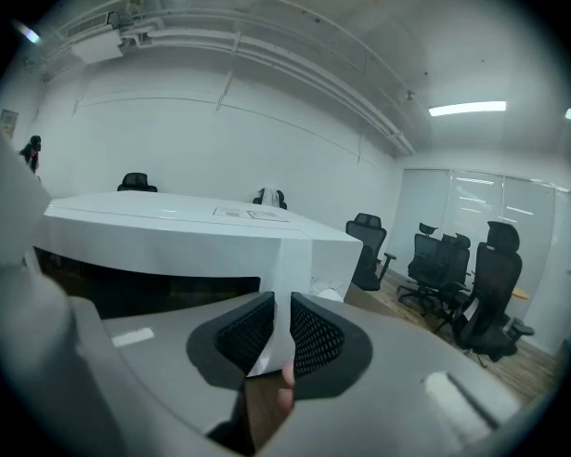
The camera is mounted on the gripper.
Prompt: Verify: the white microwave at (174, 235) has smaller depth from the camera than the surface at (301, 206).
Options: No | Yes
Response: Yes

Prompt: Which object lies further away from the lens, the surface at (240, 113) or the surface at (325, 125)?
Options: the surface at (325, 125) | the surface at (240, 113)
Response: the surface at (325, 125)

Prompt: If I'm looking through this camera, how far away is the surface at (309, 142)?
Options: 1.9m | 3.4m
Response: 1.9m

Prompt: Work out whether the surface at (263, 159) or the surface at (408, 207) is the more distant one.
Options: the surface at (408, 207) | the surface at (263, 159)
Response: the surface at (408, 207)

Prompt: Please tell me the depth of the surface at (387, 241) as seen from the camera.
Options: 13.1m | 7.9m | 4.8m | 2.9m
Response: 2.9m

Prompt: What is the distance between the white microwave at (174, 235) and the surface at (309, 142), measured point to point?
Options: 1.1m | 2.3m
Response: 2.3m

